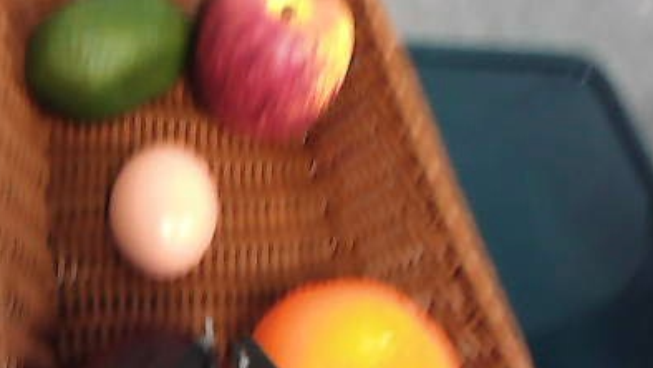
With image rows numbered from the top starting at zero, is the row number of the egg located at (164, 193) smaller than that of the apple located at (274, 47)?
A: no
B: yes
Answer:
A
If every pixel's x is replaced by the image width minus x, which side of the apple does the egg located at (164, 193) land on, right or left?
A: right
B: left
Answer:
A
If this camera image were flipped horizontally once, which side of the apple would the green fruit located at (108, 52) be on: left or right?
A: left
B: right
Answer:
B
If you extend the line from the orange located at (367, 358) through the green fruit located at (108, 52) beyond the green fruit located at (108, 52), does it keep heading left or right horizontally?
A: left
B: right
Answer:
A
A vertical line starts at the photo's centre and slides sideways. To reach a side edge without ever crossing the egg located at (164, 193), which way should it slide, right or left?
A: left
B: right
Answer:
B
